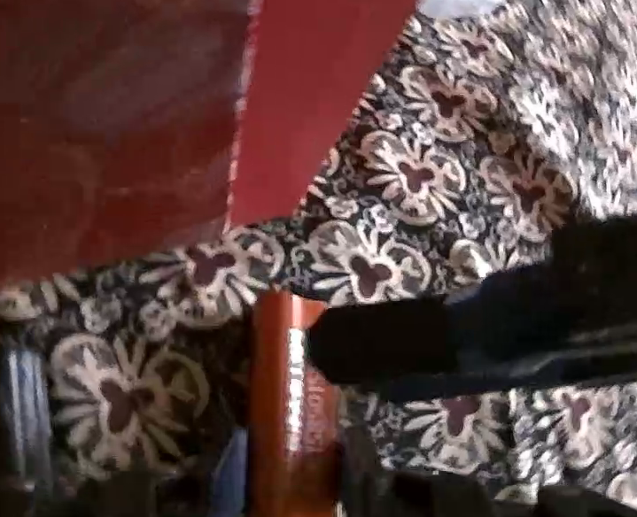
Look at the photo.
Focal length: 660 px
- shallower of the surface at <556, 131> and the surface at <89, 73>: The surface at <89, 73>
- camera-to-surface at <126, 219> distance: 16 centimetres
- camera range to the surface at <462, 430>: 19 centimetres
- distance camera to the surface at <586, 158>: 29 centimetres
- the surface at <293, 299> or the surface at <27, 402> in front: The surface at <27, 402>
